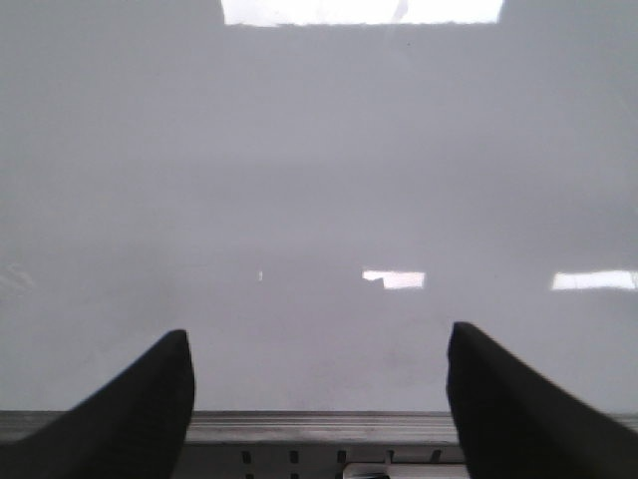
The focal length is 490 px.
depth of pixel (69, 453)
Give it in mm. about 67 mm
What's the as-the-crow-flies distance from pixel (245, 28) to pixel (52, 397) in mm? about 250 mm
Compute the depth of pixel (52, 397) in camera coordinates. Give it in mm. about 297 mm
Please report the distance between the lens and pixel (213, 405). Give it in mm. about 298 mm
